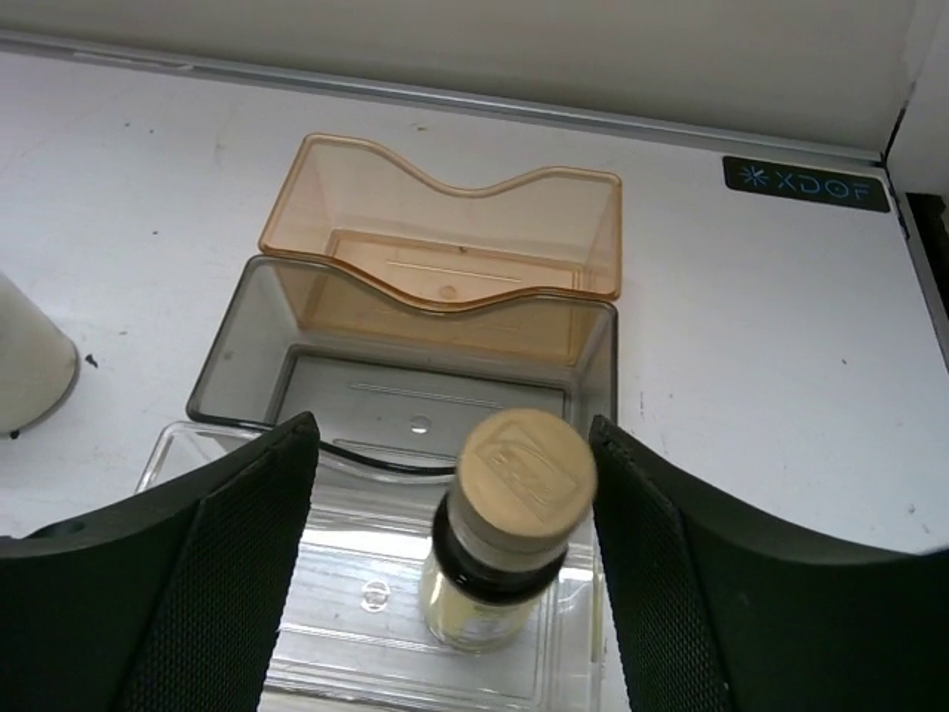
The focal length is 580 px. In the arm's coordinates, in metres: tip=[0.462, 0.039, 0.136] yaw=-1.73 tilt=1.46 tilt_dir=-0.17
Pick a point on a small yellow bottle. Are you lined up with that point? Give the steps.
Small yellow bottle: at (522, 490)
Where the gripper would land if it went straight down: (447, 554)
Gap right in the picture: about 0.014 m
Gap up in the picture: about -0.026 m (measured parallel to the ground, though from here the point appears above the landing spot)
Picture right, in the arm's axes = (cos(yaw), sin(yaw)) = (cos(-1.73), sin(-1.73)) = (-0.159, -0.987)
Picture up, in the arm's axes = (-sin(yaw), cos(yaw)) = (0.987, -0.159)
Move = gap right * picture right + gap up * picture up = 0.014 * (-0.159, -0.987) + (-0.026) * (0.987, -0.159) = (-0.028, -0.010) m
New position = tip + move = (0.462, 0.039) + (-0.028, -0.010) = (0.434, 0.029) m
Length of the move = sqrt((-0.028)^2 + (-0.010)^2) = 0.030 m
Lined up (within 0.02 m)? 0.030 >= 0.02, so no
